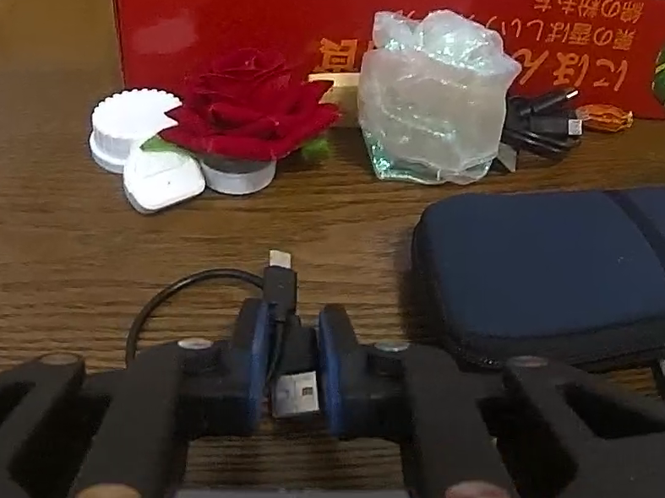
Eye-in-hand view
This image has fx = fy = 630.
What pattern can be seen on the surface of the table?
The table has a brown wood grain pattern.
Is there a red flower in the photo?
Yes, there is
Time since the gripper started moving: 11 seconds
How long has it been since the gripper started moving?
11 seconds
Please compare the red cardboard box located at [271, 6] and the crumpled plastic wrap located at [429, 103] and say which is nearer to the camera. Answer in a sentence.
Between the red cardboard box located at [271, 6] and the crumpled plastic wrap located at [429, 103], the lens is nearest to the crumpled plastic wrap.
check: width of the crumpled plastic wrap located at [429, 103] < 2.3 cm? (yes/no)
No
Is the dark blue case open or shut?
Shut
